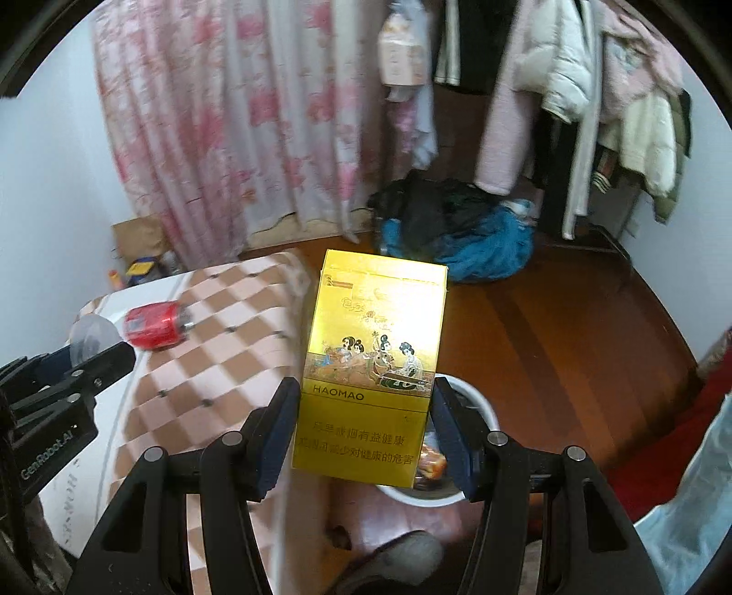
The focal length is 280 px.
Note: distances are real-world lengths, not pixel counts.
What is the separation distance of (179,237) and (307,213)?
0.624 m

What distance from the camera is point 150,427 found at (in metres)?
0.270

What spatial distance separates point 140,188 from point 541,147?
5.559ft

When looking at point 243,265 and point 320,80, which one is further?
point 320,80

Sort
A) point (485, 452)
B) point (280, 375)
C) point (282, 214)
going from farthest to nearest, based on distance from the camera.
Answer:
point (282, 214)
point (280, 375)
point (485, 452)

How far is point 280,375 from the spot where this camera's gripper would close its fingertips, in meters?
0.232

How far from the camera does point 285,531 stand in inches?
8.29

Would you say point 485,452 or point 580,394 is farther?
point 580,394

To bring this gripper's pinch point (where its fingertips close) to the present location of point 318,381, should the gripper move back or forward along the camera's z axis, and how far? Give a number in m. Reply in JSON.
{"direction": "back", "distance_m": 0.024}

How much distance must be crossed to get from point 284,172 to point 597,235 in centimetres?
175.2

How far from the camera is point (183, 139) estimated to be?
2.056 ft

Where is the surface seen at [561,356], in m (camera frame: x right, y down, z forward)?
(0.687, 0.164, 0.799)

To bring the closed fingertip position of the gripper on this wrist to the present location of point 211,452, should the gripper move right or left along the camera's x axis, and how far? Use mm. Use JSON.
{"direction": "left", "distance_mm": 43}

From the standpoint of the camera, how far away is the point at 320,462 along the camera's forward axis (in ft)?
0.333

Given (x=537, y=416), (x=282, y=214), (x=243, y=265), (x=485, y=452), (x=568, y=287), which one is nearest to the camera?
(x=485, y=452)

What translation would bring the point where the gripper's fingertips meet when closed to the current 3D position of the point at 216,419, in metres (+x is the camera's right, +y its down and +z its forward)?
(-0.181, 0.097, 0.159)

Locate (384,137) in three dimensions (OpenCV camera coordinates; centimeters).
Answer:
(7.7, -67.6, 95.5)

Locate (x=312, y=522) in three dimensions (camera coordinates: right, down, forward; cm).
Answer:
(-5.4, 22.2, 22.8)

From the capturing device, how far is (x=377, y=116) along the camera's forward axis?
88.6 centimetres

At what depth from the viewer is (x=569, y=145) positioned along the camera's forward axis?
1.973ft

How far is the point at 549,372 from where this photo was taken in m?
0.766

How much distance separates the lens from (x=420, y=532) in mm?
489

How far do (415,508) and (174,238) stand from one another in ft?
3.824

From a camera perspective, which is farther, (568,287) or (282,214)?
(282,214)

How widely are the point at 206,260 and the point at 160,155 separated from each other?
449 mm

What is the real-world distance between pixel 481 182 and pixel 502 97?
30.5 centimetres

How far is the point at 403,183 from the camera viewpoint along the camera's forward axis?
1.031m
